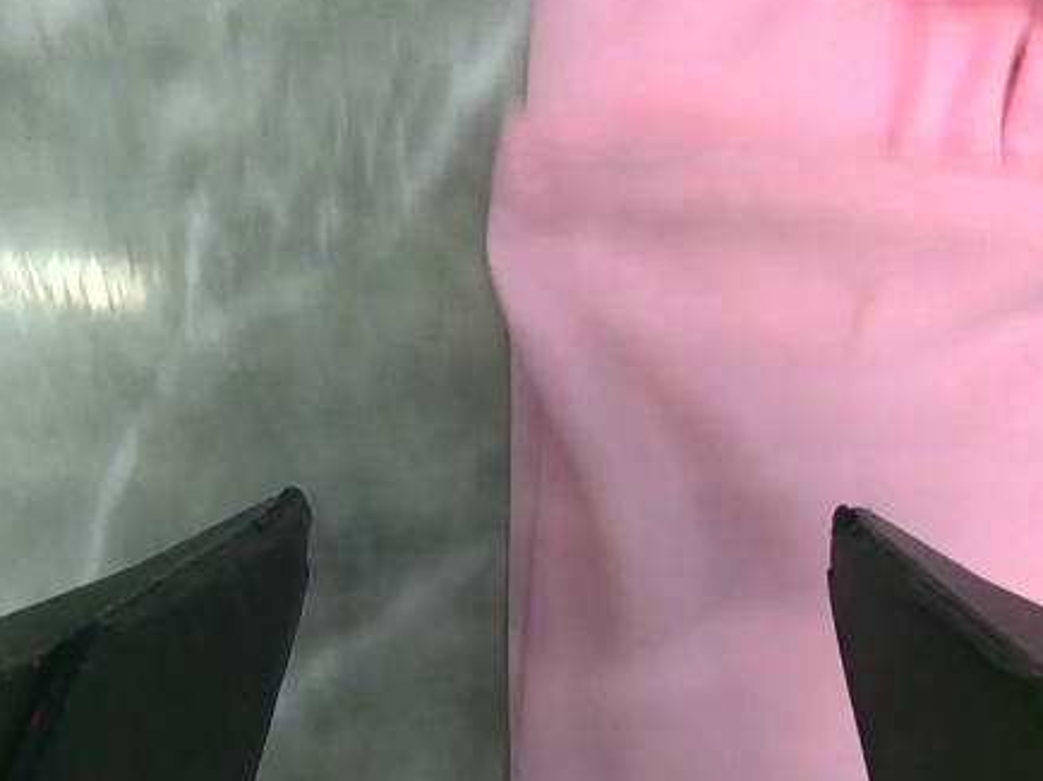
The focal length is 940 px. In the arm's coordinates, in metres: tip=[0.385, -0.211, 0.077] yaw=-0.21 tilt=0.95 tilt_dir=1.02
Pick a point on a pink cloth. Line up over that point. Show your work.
Pink cloth: pixel (859, 219)
Spot straight below the gripper: (458, 490)
Gap right in the picture ≈ 0.099 m
Gap up in the picture ≈ 0.066 m
Picture right, in the arm's axes = (cos(yaw), sin(yaw)) = (cos(-0.21), sin(-0.21)) = (0.978, -0.208)
Picture up, in the arm's axes = (-sin(yaw), cos(yaw)) = (0.208, 0.978)
Move = gap right × picture right + gap up × picture up = 0.099 × (0.978, -0.208) + 0.066 × (0.208, 0.978) = (0.111, 0.044) m
Target = tip + move = (0.385, -0.211) + (0.111, 0.044) = (0.496, -0.167) m
Length of the move = √(0.111² + 0.044²) = 0.119 m
Already lined up (within 0.02 m)? 0.119 ≥ 0.02, so no
